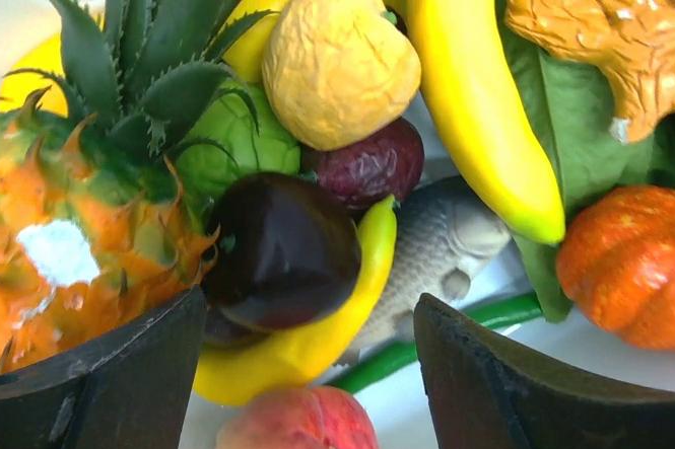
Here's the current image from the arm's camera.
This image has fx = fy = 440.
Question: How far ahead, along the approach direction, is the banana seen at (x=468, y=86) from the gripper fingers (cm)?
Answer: 7.4 centimetres

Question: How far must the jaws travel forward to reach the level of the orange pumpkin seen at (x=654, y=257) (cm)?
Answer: 2.2 centimetres

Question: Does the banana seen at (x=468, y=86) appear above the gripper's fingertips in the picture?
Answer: Yes

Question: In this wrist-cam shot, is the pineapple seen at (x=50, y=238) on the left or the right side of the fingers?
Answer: Left

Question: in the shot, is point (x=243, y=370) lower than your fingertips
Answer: Yes

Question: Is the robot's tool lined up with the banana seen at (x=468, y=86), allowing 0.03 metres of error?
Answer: No

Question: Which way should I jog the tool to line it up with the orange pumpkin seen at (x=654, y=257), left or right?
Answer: Right

